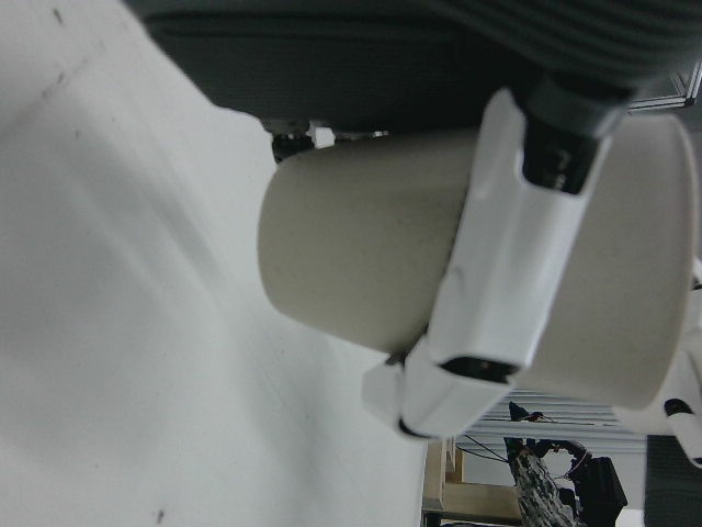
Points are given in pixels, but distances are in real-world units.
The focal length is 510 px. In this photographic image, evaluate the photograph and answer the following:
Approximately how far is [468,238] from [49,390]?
221 millimetres

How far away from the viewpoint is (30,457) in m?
0.217

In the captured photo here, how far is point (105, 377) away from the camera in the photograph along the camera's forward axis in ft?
0.855

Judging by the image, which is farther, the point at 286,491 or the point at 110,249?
the point at 286,491

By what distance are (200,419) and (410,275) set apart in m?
0.282

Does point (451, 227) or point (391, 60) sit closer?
point (391, 60)

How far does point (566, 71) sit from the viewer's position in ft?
0.212

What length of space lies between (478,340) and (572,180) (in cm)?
2.9

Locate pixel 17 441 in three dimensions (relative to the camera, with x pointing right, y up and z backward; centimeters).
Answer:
(-14.0, -7.6, -21.1)

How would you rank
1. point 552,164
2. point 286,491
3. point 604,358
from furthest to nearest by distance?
point 286,491 > point 604,358 > point 552,164

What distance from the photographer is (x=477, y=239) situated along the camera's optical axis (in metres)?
0.081

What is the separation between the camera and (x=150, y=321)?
0.966ft

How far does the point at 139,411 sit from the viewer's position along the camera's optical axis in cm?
28.4

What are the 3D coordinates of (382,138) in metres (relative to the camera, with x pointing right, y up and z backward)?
(0.007, 0.028, -0.115)

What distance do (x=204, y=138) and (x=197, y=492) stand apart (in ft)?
0.785

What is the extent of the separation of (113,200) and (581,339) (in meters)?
0.250

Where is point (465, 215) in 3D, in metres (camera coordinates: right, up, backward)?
(0.019, 0.008, -0.084)

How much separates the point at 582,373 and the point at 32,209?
0.228 metres

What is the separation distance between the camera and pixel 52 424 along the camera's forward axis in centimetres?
22.9

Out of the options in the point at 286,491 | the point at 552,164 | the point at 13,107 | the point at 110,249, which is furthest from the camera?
the point at 286,491

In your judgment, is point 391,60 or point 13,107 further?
point 13,107

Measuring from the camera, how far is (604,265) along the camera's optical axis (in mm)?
89

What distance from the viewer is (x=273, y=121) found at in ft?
0.453
